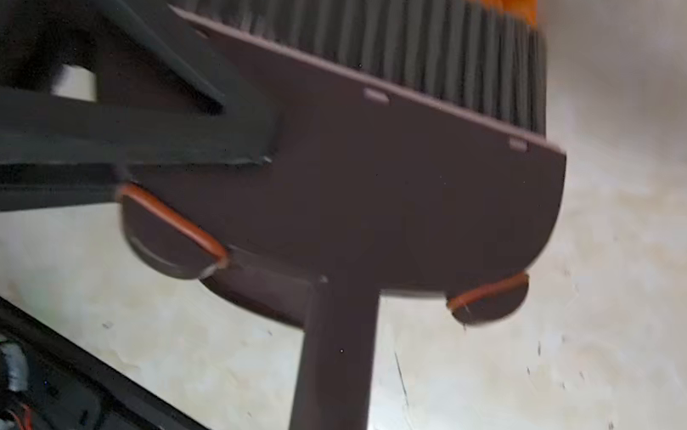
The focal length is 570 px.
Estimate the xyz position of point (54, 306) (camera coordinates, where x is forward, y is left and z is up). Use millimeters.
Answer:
(522, 215, -67)

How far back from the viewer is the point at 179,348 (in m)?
0.463

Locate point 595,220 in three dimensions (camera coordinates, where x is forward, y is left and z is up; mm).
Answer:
(334, -159, -3)

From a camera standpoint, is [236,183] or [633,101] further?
[633,101]

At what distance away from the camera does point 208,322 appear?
17.91 inches

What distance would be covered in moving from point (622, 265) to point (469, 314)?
0.190 metres

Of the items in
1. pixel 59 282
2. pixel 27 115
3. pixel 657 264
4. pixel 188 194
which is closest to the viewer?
pixel 27 115

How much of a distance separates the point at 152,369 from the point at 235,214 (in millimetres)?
338

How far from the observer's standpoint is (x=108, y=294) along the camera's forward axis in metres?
0.501

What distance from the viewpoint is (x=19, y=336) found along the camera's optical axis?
0.525 metres

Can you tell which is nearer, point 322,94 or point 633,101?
point 322,94

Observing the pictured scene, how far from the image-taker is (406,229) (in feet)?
0.583

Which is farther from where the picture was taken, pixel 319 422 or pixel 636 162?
pixel 636 162

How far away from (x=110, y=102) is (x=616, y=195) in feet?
0.919

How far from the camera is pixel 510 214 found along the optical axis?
18.8cm

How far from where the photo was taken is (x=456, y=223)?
183mm

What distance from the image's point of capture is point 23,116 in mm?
143

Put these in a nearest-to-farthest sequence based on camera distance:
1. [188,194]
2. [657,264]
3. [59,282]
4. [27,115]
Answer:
[27,115] → [188,194] → [657,264] → [59,282]

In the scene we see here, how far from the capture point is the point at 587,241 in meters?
0.334

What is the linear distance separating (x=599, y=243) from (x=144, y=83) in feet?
0.882

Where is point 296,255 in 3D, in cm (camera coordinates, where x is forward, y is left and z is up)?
(16.8, 1.1, -1.0)

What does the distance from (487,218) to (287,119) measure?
6.9 centimetres

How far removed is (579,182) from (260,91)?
243 mm
